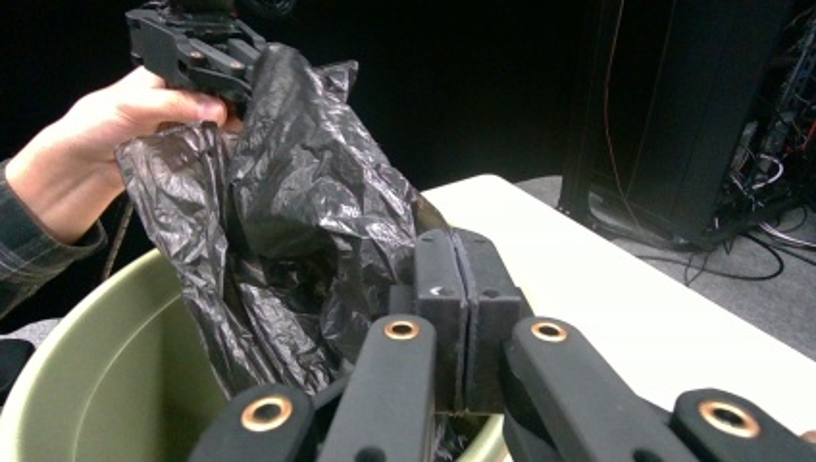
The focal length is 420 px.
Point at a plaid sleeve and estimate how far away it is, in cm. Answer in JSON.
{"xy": [35, 256], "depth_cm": 29.8}
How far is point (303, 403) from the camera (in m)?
0.056
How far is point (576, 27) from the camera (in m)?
1.416
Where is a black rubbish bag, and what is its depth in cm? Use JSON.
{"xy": [283, 216], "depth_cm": 15.1}
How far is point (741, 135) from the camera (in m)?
1.298
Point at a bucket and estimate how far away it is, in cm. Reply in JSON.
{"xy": [118, 399], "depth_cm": 20.3}
